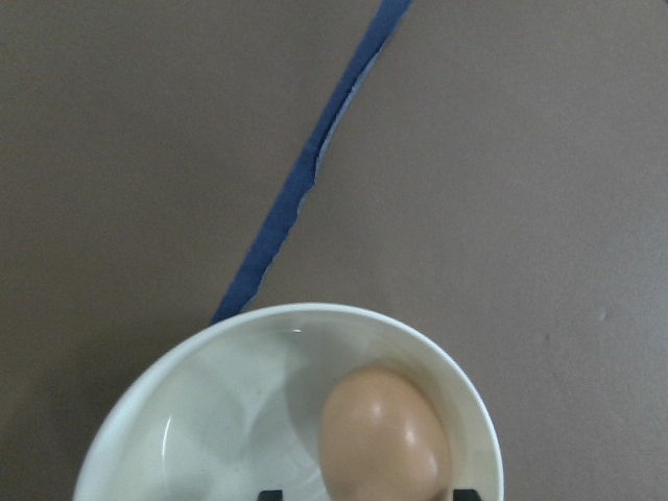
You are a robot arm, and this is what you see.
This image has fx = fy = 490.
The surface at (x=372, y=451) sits 15.0 cm from the camera.
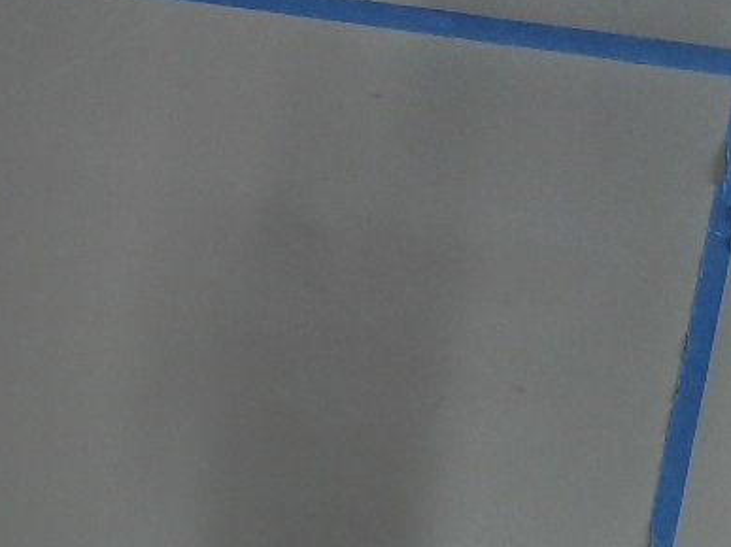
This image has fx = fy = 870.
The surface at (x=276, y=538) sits 34.9 cm from the camera.
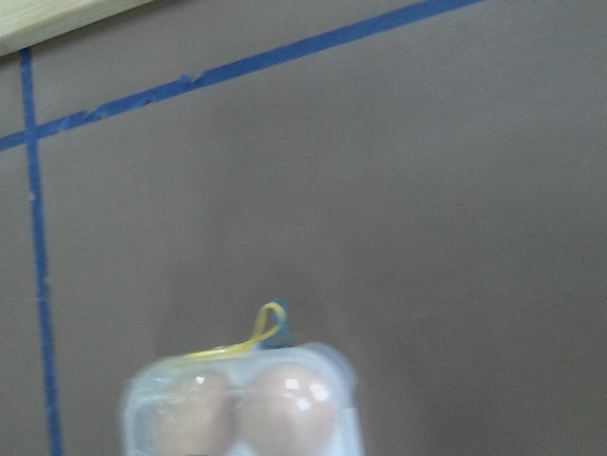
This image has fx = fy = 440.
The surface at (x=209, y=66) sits 27.9 cm from the camera.
